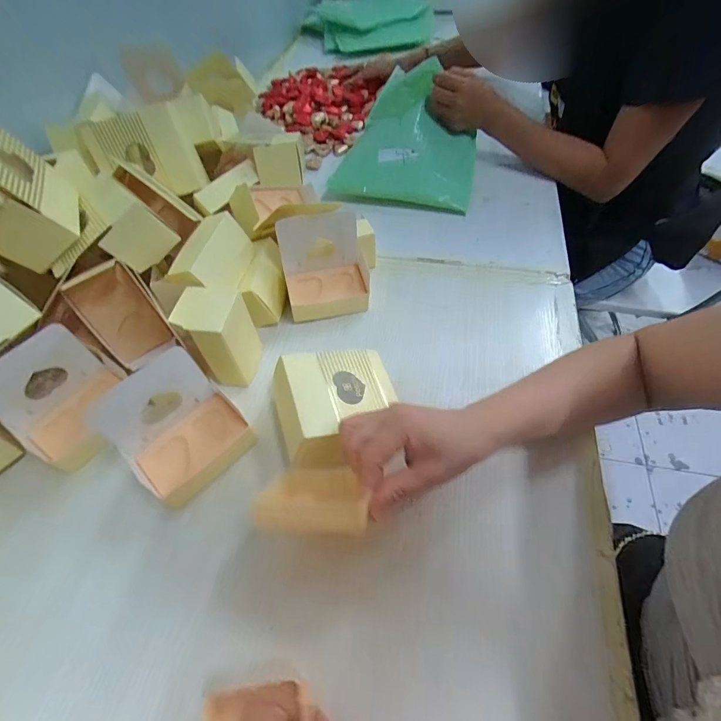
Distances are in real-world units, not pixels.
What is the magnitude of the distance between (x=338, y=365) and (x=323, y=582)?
0.638 ft

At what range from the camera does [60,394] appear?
398 mm

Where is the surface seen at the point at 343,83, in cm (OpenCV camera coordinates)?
(-3.8, -63.6, 88.6)

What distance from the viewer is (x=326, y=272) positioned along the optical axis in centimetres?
49.8

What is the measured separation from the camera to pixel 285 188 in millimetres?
530

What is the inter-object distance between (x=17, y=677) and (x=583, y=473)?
50.0cm

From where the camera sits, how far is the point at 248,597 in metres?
0.319

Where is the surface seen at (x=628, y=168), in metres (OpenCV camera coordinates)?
(0.431, -0.308, 0.621)

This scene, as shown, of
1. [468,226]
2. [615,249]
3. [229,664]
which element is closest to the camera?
[229,664]

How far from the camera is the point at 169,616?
320 millimetres

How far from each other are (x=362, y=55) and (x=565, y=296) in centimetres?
102.9

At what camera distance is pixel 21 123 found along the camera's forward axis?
586 millimetres

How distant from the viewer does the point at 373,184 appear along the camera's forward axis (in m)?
0.619

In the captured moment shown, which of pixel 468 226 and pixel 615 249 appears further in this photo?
pixel 615 249

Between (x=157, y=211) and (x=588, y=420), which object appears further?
(x=157, y=211)

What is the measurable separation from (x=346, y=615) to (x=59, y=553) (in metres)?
0.264

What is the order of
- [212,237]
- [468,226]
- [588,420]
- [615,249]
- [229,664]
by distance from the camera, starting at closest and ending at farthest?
[229,664] < [588,420] < [212,237] < [468,226] < [615,249]

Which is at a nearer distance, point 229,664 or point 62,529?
point 229,664

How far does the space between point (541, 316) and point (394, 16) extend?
1129 millimetres

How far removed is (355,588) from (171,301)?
34.3 centimetres

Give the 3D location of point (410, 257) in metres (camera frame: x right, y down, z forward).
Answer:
(0.071, -0.147, 0.552)

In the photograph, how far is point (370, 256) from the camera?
507 mm

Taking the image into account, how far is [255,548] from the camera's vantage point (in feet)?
1.098
